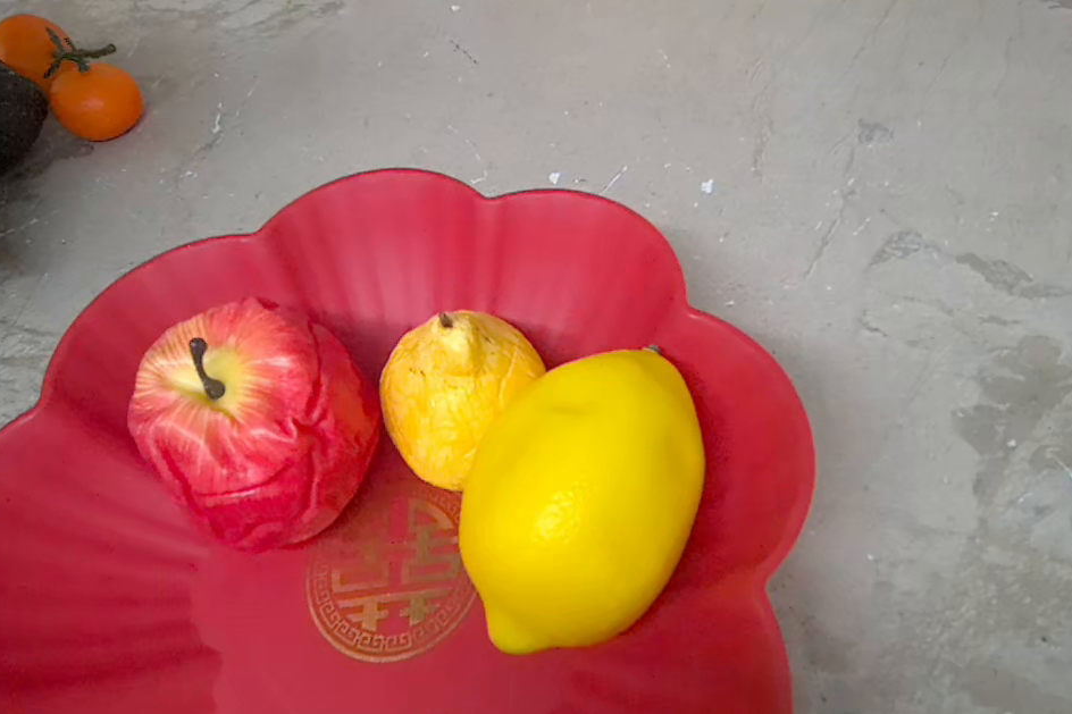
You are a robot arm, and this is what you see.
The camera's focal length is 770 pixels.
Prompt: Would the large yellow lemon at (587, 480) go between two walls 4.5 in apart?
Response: Yes.

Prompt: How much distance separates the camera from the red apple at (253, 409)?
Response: The red apple at (253, 409) has a depth from the camera of 21.8 cm.

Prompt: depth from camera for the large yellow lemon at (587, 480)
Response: The estimated depth of the large yellow lemon at (587, 480) from the camera is 19.6 cm.

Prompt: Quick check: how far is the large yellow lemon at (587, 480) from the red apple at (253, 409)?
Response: As the crow flies, the large yellow lemon at (587, 480) to the red apple at (253, 409) is 9.8 cm.

